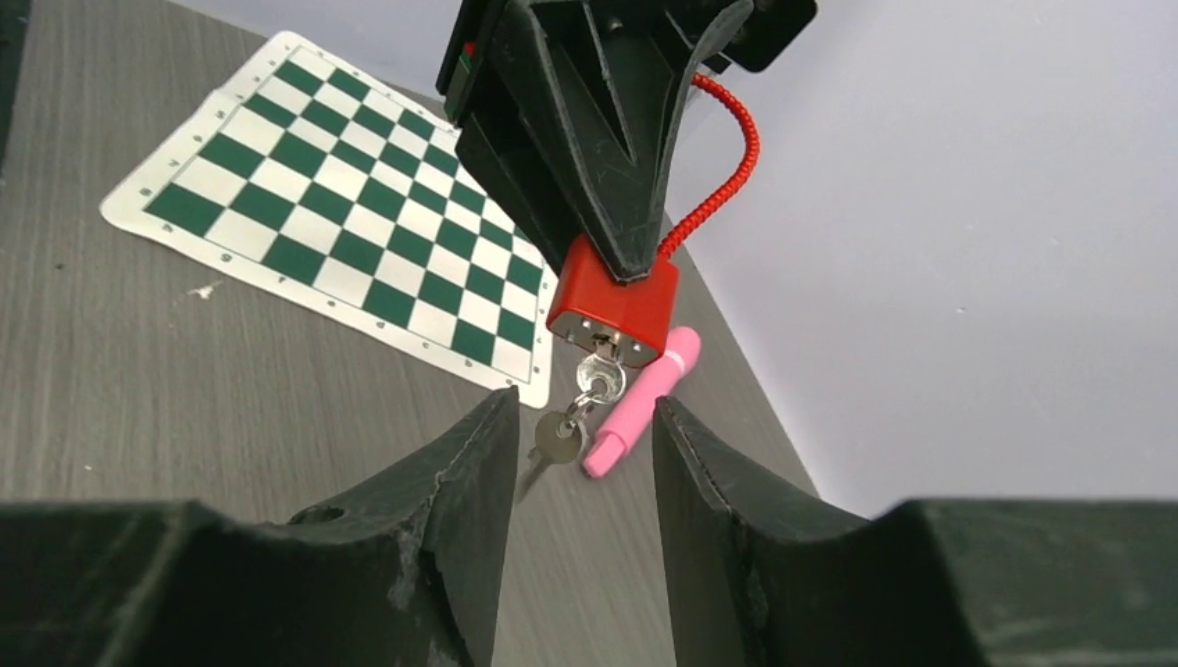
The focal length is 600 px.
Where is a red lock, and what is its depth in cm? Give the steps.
Position in the image: (611, 311)
Opposite edges: (558, 288), (670, 316)
Apparent size = sqrt((670 - 558)^2 + (316 - 288)^2) = 115 px
Real size: about 3.4 cm
Distance from the camera = focal length * real size / apparent size = 600 * 3.4 / 115 = 17.7 cm
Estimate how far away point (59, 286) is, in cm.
33.3
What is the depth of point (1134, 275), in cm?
52.7
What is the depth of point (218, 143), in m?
0.458
